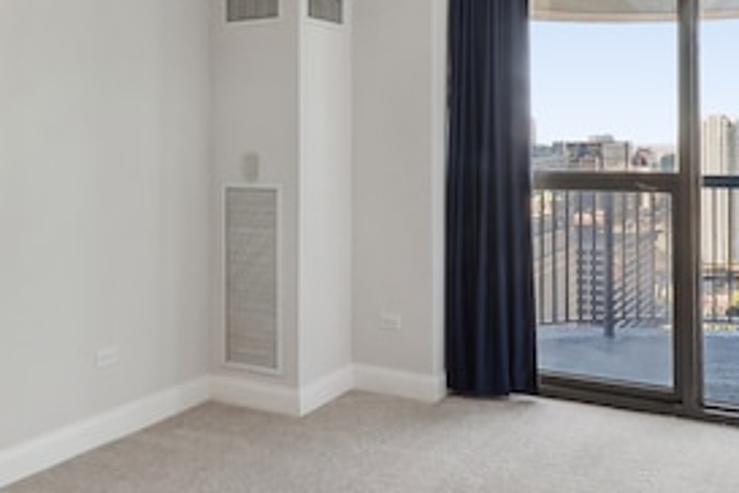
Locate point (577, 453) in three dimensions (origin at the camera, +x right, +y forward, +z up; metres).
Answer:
(0.91, 3.83, -0.88)

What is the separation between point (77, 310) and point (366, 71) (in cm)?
190

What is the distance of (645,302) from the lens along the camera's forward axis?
14.7ft

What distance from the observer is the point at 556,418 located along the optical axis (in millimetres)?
4274

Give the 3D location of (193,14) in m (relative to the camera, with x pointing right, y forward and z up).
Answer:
(-0.91, 4.29, 1.20)

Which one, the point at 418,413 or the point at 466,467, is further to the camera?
the point at 418,413

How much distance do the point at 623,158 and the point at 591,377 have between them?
1.17 m

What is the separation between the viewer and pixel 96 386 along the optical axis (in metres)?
3.97

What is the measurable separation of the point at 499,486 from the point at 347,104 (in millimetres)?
2116

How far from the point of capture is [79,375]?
3.88 meters

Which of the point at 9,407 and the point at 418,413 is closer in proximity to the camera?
the point at 9,407

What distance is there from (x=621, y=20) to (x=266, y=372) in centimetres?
257

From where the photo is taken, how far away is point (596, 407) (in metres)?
4.43

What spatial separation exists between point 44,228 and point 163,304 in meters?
0.81

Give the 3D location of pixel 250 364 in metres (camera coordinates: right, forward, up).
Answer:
(-0.61, 4.48, -0.59)

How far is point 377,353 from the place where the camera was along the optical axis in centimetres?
469

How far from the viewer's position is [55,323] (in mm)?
3747

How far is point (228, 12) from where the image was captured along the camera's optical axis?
433 centimetres

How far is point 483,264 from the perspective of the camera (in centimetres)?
444

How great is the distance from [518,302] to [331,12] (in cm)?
180

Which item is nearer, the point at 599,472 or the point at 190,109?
the point at 599,472
